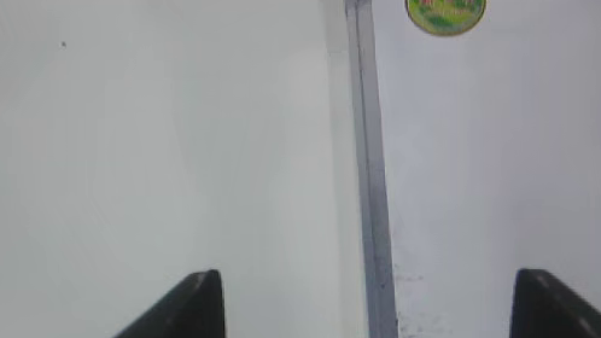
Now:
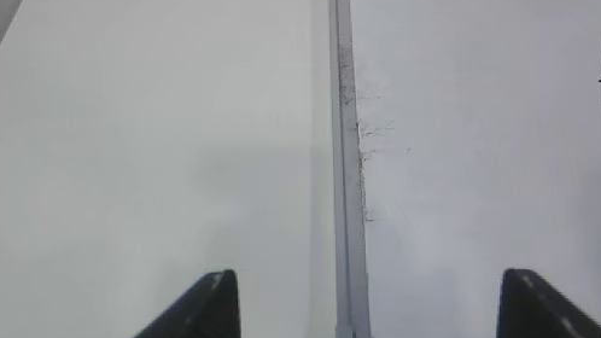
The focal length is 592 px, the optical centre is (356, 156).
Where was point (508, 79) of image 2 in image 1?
[577, 256]
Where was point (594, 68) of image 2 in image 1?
out of view
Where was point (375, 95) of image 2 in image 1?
[417, 275]
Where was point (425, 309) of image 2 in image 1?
out of view
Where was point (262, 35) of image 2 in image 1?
[269, 153]
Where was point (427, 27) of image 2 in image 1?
[478, 159]
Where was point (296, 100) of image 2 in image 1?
[319, 271]
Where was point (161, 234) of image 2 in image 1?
out of view
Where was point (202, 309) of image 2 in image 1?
on the gripper
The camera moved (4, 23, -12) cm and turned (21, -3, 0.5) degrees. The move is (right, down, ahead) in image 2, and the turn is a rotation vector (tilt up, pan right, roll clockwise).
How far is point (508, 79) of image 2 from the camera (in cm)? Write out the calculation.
Match in image 1: (577, 256)
Lens distortion: small
Without the rotation = (577, 256) rotated by (-21, 3, -0.5) degrees = (651, 509)
Shift in y = 509 − 79 = 430 px
Pixels from centre = 509 − 156 = 353 px
Depth = (focal length × move down − pixels from centre × move ahead) / shift = (592 × 23 − 353 × (-12)) / 430 = (13616 − (-4236)) / 430 = 17852 / 430 = 41.5 cm
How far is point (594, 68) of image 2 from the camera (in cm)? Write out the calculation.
Match in image 1: out of view, so can't triangulate
Estimated depth ≈ 41.7 cm
